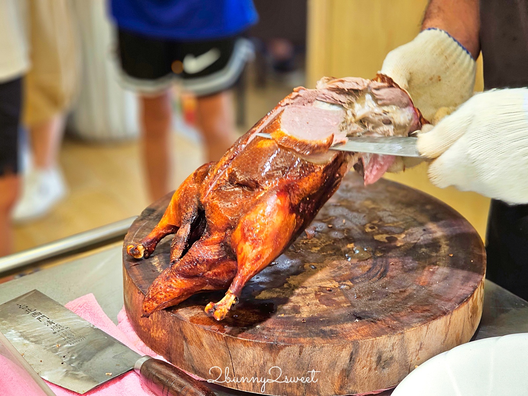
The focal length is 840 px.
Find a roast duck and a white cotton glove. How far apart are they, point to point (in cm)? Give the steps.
Roast duck: at (270, 188), depth ≈ 104.9 cm
White cotton glove: at (432, 71), depth ≈ 119.2 cm
Offset across the image ≈ 28.4 cm
Depth offset = 119.2 - 104.9 = 14.3 cm
Straight-line distance = √(offset across the image² + depth offset²) = √(28.4² + 14.3²) = 31.8 cm
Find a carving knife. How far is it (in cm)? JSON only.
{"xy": [377, 145], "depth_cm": 103.9}
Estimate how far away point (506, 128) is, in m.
1.020
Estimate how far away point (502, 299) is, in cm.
114.0
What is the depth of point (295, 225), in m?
1.053
